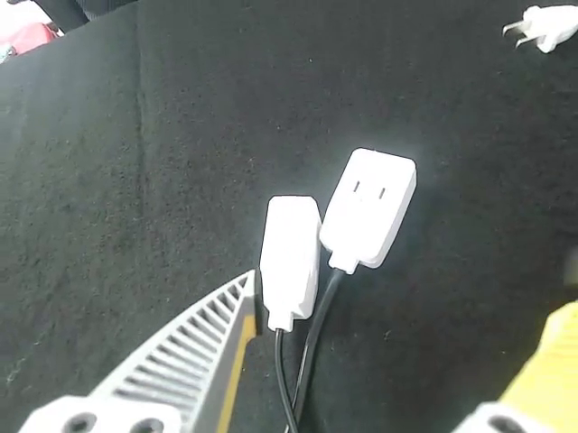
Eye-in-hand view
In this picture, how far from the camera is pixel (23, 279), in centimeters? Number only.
24.7
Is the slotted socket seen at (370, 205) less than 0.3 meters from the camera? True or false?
true
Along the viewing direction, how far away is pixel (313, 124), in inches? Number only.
9.6
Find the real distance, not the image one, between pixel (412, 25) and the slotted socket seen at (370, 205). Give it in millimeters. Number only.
144
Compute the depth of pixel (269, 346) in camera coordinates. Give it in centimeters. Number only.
18.6
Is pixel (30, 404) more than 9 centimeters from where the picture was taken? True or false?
true
